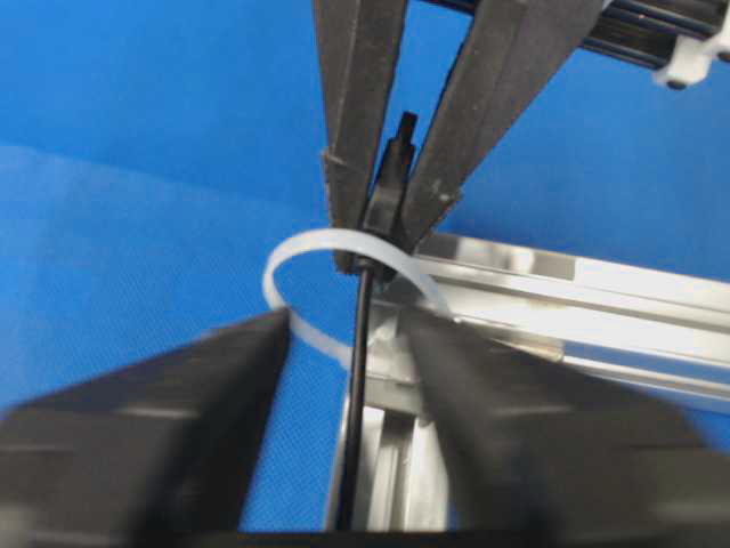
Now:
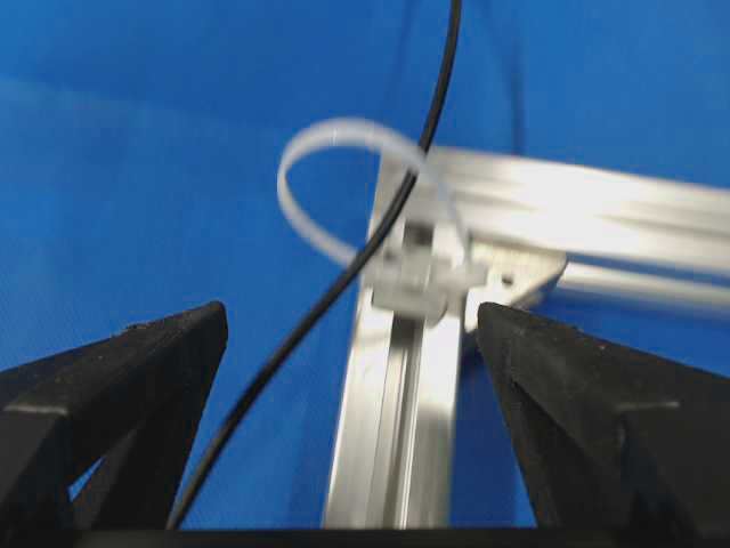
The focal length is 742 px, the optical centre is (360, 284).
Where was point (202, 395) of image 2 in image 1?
on the gripper
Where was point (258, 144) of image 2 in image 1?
[250, 213]
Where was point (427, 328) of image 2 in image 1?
[418, 426]
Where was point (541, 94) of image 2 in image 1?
[540, 165]
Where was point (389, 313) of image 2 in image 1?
[380, 410]
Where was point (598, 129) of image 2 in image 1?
[598, 203]
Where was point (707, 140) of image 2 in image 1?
[709, 217]
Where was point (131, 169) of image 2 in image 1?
[118, 238]
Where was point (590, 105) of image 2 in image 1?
[590, 178]
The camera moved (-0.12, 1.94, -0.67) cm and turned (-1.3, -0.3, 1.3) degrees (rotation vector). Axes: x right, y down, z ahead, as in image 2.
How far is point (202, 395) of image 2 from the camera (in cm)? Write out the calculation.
Same point in image 1: it moves with the camera, so can't triangulate
Depth ≈ 14.1 cm
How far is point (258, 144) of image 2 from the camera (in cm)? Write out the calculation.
Same point in image 1: (250, 213)
Lens distortion: small
Corrected for the turn = (250, 213) rotated by (1.3, 0.3, -1.3) degrees = (252, 199)
Parallax in y = 199 - 144 = 55 px
Pixels from centre = 199 - 284 = -85 px
Depth = (focal length * move down - pixels from centre * move ahead) / parallax = (742 * 1.94 - (-85) * (-0.67)) / 55 = (1439.48 - 56.95) / 55 = 1382.53 / 55 = 25.1 cm
